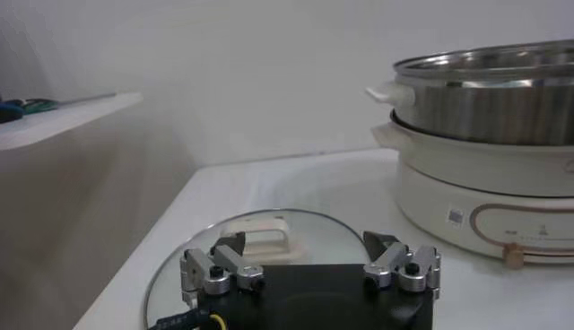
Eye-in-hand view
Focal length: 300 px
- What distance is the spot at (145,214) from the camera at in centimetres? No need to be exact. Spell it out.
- Eighty-two centimetres
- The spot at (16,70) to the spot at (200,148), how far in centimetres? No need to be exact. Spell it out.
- Forty-four centimetres
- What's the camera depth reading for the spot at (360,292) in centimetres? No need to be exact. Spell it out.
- Fifteen centimetres
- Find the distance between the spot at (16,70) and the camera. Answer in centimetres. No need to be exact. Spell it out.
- Sixty-seven centimetres
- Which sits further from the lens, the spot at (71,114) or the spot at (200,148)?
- The spot at (200,148)
